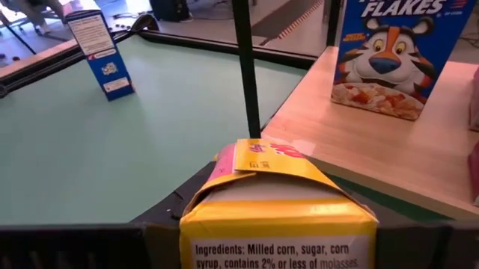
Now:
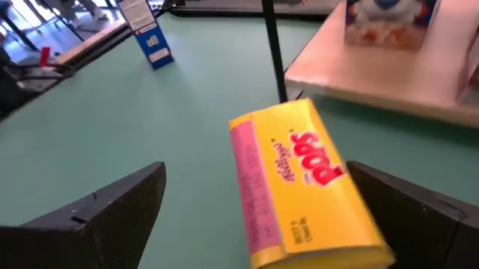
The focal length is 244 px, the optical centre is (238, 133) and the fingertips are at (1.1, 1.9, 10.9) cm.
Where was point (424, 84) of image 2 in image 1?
[427, 166]
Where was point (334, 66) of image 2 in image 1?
[319, 129]
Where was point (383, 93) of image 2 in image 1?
[379, 175]
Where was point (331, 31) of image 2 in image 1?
[316, 84]
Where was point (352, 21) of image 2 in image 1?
[342, 79]
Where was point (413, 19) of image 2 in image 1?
[413, 88]
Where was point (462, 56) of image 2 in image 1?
[466, 133]
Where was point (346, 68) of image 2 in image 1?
[333, 133]
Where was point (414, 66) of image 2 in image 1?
[411, 140]
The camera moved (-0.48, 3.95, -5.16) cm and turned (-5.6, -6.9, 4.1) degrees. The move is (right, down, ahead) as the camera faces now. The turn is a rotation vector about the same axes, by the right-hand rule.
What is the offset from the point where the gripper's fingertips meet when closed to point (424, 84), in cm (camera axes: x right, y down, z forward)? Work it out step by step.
Match in image 1: (427, 166)
Lens distortion: small
Corrected for the turn = (427, 166) rotated by (5.6, 6.9, -4.1) degrees = (479, 128)
Parallax in x = 479 - 424 = 55 px
Pixels from centre = 479 - 238 = 241 px
Depth = (focal length * move right - pixels from centre * move ahead) / parallax = (244 * (-0.48) - 241 * (-5.16)) / 55 = (-117.12 - (-1243.56)) / 55 = 1126.44 / 55 = 20.5 cm
Right of the camera ≈ 15.9 cm
Down from the camera ≈ -4.2 cm
Offset = (right, down, depth) - fingertips = (15.9, -4.2, 20.5) - (1.1, 1.9, 10.9) = (14.8, -6.1, 9.6) cm
Between the fingers? no
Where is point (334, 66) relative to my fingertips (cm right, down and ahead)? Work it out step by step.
Match in image 1: (319, 129)
Lens distortion: small
Corrected for the turn = (319, 129) rotated by (5.6, 6.9, -4.1) degrees = (353, 97)
Parallax in y = 97 - 66 = 31 px
Pixels from centre = 97 - 133 = -36 px
Depth = (focal length * move down - pixels from centre * move ahead) / parallax = (244 * 3.95 - (-36) * (-5.16)) / 31 = (963.8 - 185.76) / 31 = 778.04 / 31 = 25.1 cm
Right of the camera = (x - centre x) * depth / focal length = (334 - 238) * 25.1 / 244 = 9.9 cm
Down from the camera = (y - centre y) * depth / focal length = (66 - 133) * 25.1 / 244 = -6.9 cm
Offset = (right, down, depth) - fingertips = (9.9, -6.9, 25.1) - (1.1, 1.9, 10.9) = (8.8, -8.8, 14.2) cm
Between the fingers? no
